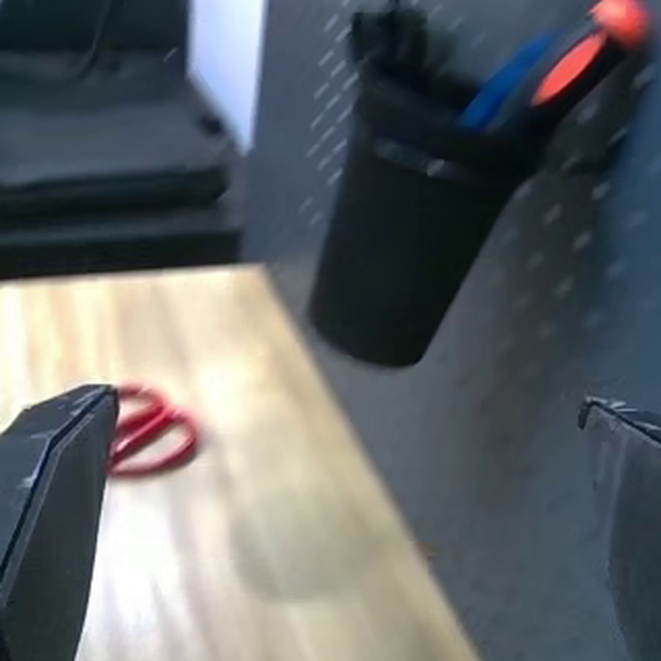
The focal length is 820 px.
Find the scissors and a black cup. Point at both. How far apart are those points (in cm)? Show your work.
Scissors: pixel (141, 426), depth: about 61.1 cm
Black cup: pixel (426, 180), depth: about 31.2 cm
Gap in the image plane: about 19.5 cm
Depth gap = 61.1 - 31.2 = 29.9 cm
Total distance = sqrt(gap in the image plane^2 + depth gap^2) = sqrt(19.5^2 + 29.9^2) = 35.7 cm
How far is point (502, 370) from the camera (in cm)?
43.7
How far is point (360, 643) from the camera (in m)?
0.492
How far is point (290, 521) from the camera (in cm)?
56.1
